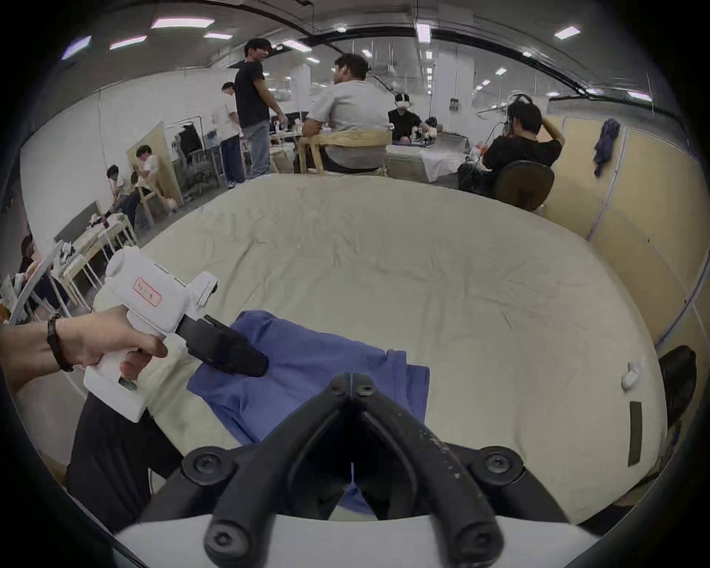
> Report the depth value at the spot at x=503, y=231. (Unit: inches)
Maybe 22.5 in.
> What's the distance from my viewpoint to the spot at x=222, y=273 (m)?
Around 0.416 m.
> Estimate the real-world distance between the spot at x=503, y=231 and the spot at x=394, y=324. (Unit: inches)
About 21.7 in.
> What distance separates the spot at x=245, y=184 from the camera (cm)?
Maybe 94.9 cm.
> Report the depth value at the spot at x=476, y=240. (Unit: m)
I'd say 0.517 m.
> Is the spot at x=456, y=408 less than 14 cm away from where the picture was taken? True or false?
False
